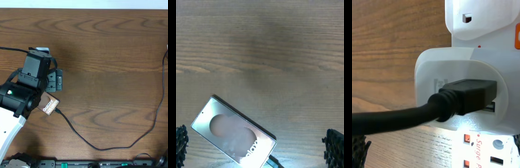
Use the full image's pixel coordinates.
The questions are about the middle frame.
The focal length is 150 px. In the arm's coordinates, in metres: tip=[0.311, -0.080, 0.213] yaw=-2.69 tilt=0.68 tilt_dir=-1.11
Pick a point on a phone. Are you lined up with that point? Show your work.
Phone: at (233, 133)
Spot straight below the gripper: (259, 124)
Offset right in the image: about -0.053 m
Offset up in the image: about -0.018 m
Image right, in the arm's axes = (cos(yaw), sin(yaw)) = (cos(-2.69), sin(-2.69)) = (-0.900, -0.436)
Image up, in the arm's axes = (-sin(yaw), cos(yaw)) = (0.436, -0.900)
Move = offset right * image right + offset up * image up = -0.053 * (-0.900, -0.436) + (-0.018) * (0.436, -0.900) = (0.040, 0.039) m
Goal = tip + move = (0.311, -0.080) + (0.040, 0.039) = (0.351, -0.041) m
Distance to move = sqrt(0.040^2 + 0.039^2) = 0.056 m
Lined up (within 0.02 m)? 0.056 >= 0.02, so no
